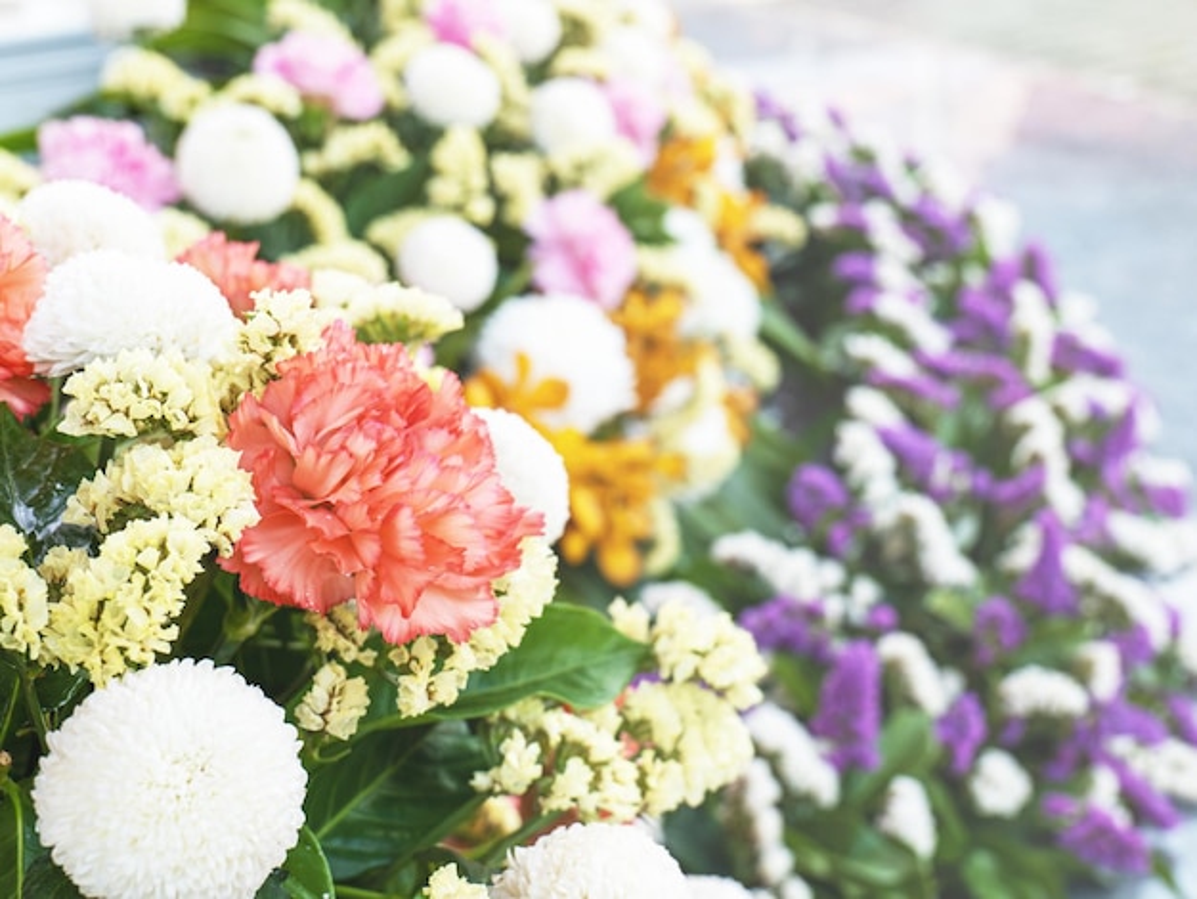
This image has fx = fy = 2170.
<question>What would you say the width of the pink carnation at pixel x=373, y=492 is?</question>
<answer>The pink carnation at pixel x=373, y=492: about 2.6 in.</answer>
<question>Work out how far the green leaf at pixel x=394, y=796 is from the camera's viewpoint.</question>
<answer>Somewhere near 22.1 in.</answer>
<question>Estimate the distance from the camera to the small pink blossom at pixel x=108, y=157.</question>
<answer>That's 31.1 in.</answer>
